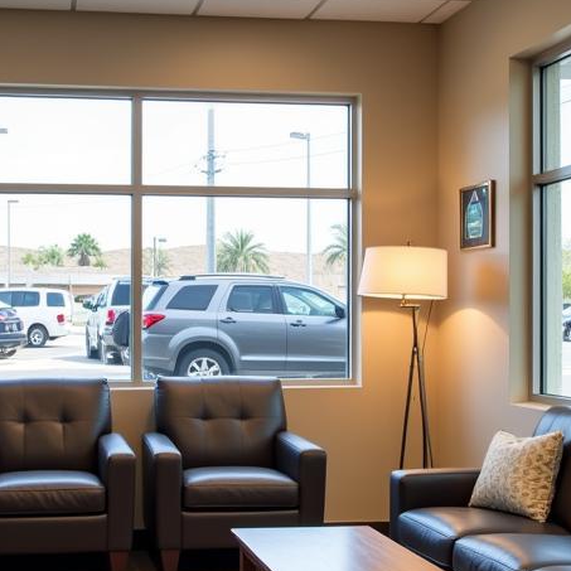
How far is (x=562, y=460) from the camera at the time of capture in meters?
4.47

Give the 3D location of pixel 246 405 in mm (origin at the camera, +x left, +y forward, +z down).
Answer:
(198, 5864, 606)

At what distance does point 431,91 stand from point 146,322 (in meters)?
1.98

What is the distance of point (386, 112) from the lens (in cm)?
639

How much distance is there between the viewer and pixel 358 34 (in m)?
6.38

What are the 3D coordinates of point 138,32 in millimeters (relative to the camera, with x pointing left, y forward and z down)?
(761, 6109, -1293)

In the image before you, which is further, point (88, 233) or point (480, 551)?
point (88, 233)

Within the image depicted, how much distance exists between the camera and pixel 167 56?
6139mm

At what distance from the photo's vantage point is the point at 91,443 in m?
5.65

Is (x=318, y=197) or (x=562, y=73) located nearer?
(x=562, y=73)

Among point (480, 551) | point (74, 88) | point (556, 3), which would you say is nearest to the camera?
point (480, 551)

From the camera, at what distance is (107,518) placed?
5123mm

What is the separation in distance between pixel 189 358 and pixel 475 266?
1.56 m

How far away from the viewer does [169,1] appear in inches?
231

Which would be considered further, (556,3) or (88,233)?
(88,233)

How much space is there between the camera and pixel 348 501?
6.20 m

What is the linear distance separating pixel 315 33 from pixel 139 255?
150 cm

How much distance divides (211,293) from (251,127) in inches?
35.9

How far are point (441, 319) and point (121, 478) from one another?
6.76 feet

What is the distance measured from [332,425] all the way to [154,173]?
1.64m

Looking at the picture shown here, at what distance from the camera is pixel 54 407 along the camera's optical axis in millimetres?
5674

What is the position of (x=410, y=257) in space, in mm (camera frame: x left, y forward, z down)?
(-610, 5782, -131)

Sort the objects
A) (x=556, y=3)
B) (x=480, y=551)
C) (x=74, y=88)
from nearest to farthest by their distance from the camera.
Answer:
(x=480, y=551), (x=556, y=3), (x=74, y=88)
